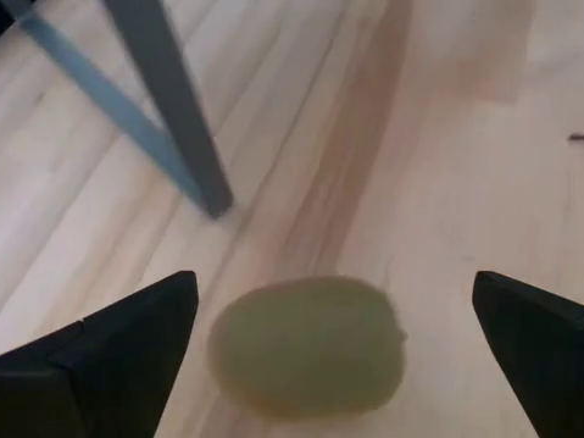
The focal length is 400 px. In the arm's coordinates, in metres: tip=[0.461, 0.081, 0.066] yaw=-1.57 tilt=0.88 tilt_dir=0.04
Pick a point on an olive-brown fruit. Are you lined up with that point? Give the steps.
Olive-brown fruit: at (306, 339)
Where the gripper would land if it went straight down: (335, 350)
Offset right in the picture ≈ -0.012 m
Offset up in the picture ≈ 0.005 m
Picture right, in the arm's axes = (cos(yaw), sin(yaw)) = (cos(-1.57), sin(-1.57)) = (0.001, -1.000)
Picture up, in the arm's axes = (-sin(yaw), cos(yaw)) = (1.000, 0.001)
Move = offset right · picture right + offset up · picture up = -0.012 · (0.001, -1.000) + 0.005 · (1.000, 0.001) = (0.005, 0.012) m
New position = tip + move = (0.461, 0.081) + (0.005, 0.012) = (0.466, 0.093) m
Distance to move = √(0.005² + 0.012²) = 0.013 m
Lined up (within 0.02 m)? 0.013 < 0.02, so yes
